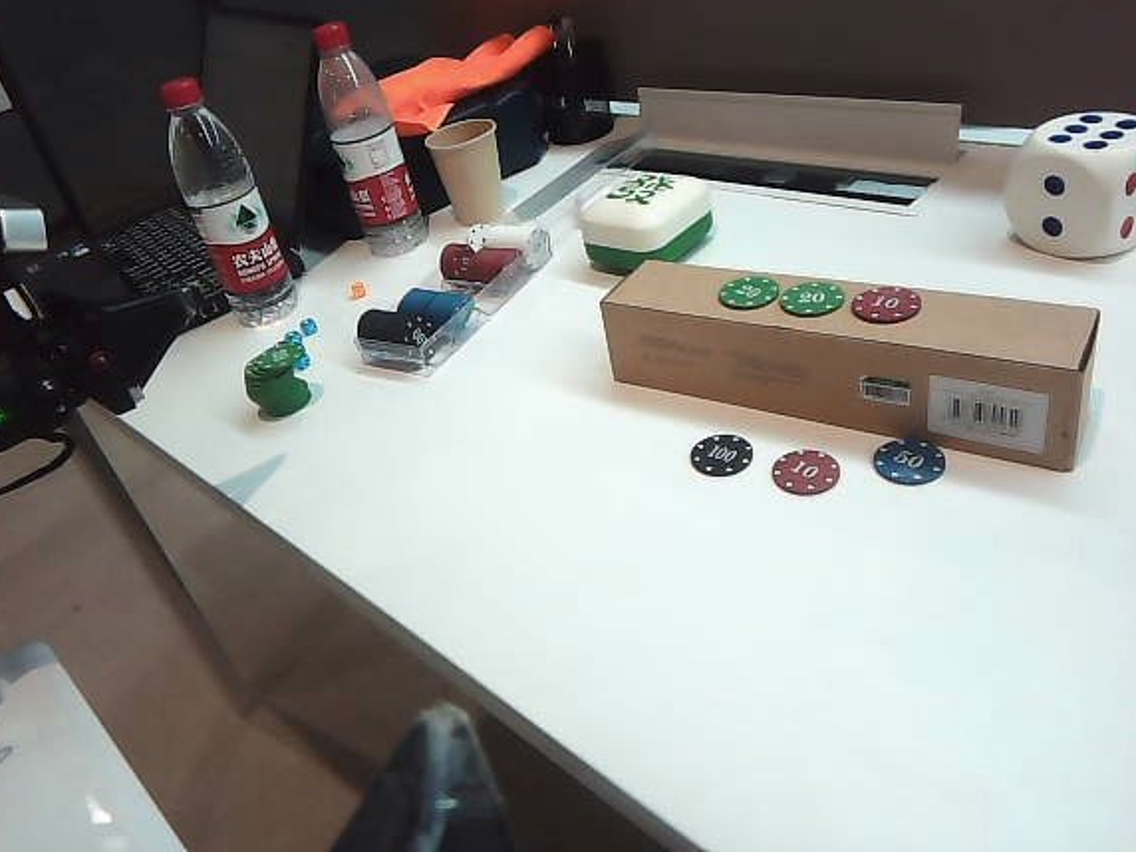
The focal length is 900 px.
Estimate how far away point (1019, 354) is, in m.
0.481
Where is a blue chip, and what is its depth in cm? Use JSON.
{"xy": [908, 459], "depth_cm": 52.7}
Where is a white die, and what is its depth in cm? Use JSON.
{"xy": [1077, 187], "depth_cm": 63.1}
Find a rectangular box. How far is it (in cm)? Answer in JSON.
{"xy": [984, 374], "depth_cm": 49.2}
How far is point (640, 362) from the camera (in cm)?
63.8
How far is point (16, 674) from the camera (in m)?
0.554
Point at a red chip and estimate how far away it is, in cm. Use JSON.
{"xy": [803, 473], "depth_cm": 53.7}
